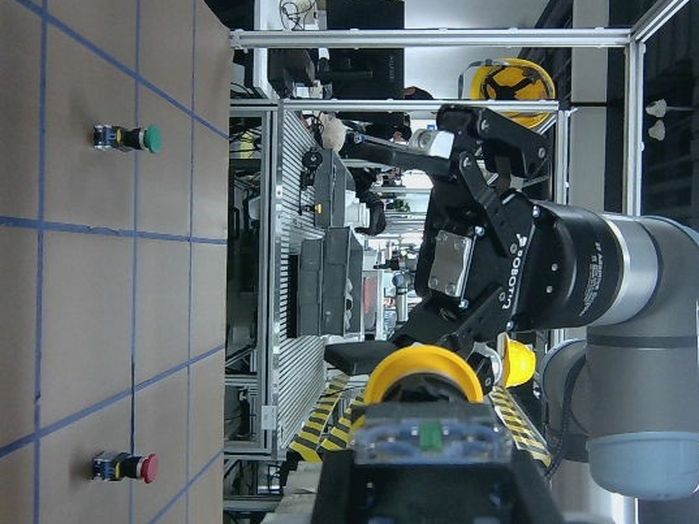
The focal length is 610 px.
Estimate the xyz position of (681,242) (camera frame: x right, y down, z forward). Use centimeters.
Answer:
(22.3, -1.3, 39.6)

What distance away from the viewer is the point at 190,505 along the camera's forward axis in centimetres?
111.7

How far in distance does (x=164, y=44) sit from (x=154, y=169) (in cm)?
21.0

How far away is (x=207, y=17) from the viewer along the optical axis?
120.1cm

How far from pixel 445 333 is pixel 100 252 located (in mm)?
661

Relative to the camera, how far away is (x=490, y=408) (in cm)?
14.9

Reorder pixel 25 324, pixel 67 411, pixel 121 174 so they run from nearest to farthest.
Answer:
1. pixel 25 324
2. pixel 67 411
3. pixel 121 174

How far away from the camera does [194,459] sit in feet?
3.701

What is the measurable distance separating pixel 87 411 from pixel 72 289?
161 millimetres

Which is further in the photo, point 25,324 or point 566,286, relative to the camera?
point 25,324

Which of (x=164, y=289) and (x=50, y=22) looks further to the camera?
(x=164, y=289)

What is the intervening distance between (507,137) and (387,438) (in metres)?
0.178

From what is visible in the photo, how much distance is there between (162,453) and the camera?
3.313 ft

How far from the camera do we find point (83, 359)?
2.592 ft

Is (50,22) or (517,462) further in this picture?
(50,22)

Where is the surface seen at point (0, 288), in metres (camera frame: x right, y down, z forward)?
(-0.354, 0.027, 0.640)

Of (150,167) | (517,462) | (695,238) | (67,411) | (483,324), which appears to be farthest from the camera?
(150,167)

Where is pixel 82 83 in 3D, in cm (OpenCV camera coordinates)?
(-33.4, -22.4, 78.6)

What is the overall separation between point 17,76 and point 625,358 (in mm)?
652

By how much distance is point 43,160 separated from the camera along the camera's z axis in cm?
70.8

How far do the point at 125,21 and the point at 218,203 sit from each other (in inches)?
16.90

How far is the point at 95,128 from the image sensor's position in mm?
810

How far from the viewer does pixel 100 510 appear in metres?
0.831
